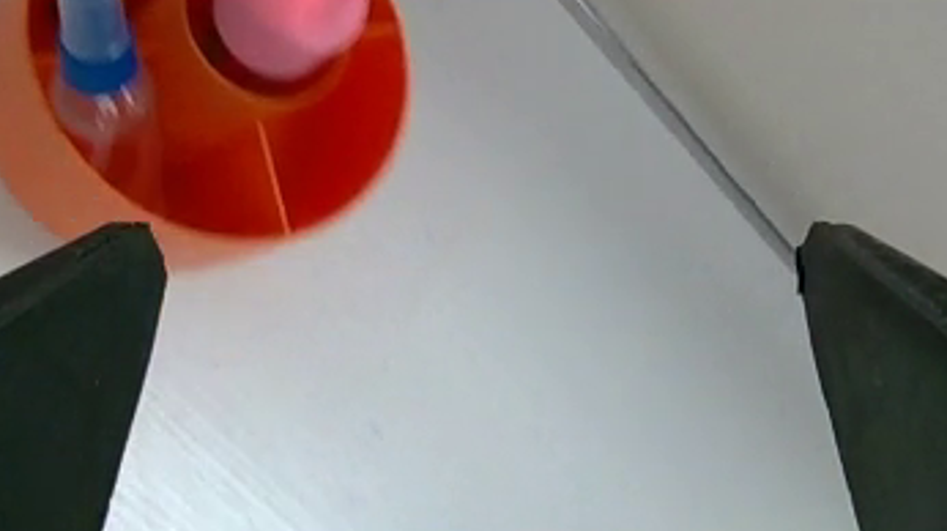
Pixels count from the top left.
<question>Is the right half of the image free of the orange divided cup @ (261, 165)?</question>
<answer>yes</answer>
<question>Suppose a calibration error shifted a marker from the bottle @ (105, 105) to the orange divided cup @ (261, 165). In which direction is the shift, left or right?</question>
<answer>right</answer>
